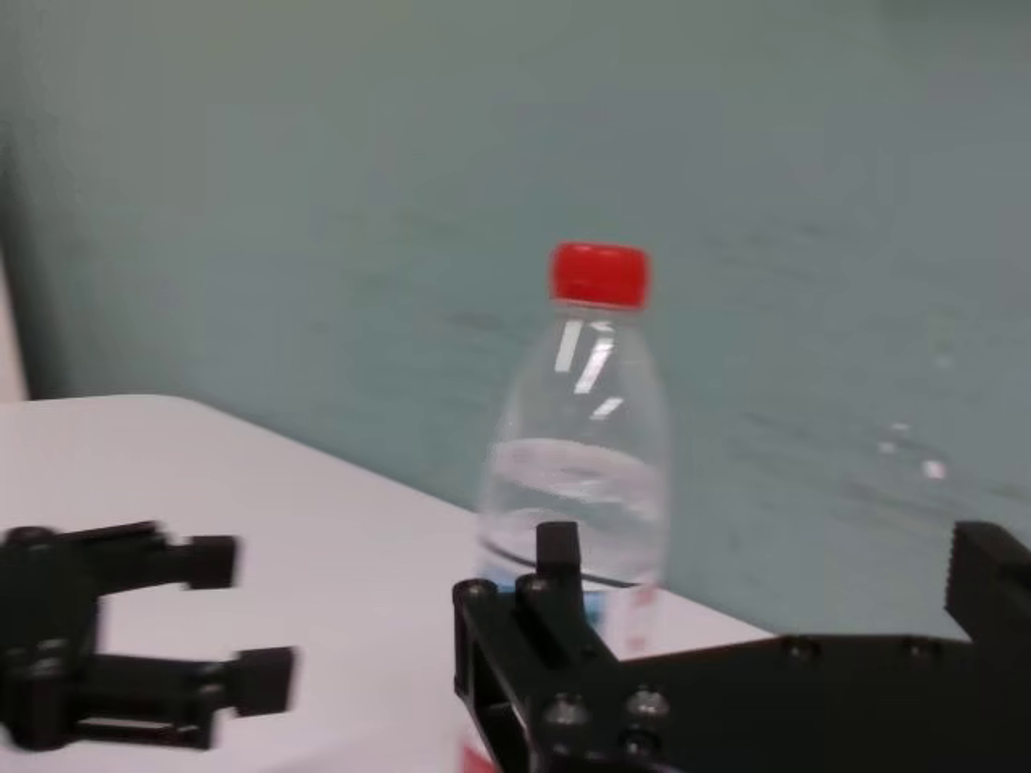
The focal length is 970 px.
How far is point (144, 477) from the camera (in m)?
0.71
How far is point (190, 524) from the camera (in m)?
0.63
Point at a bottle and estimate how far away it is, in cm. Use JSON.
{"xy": [582, 443], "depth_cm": 29.7}
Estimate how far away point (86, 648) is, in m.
0.27
